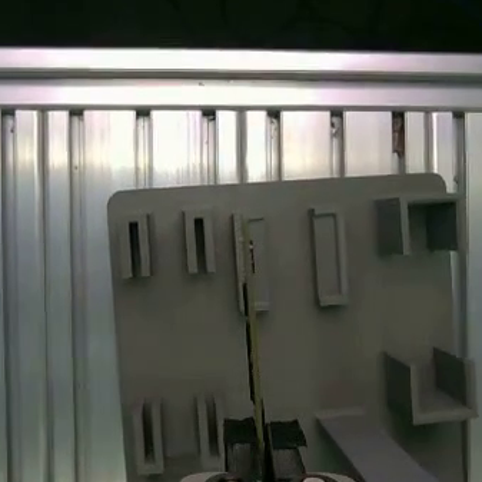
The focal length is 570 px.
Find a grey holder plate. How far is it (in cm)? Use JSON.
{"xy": [352, 252], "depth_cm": 34.6}
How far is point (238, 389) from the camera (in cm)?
34.0
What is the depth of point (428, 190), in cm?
35.1
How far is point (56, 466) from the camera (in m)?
0.338
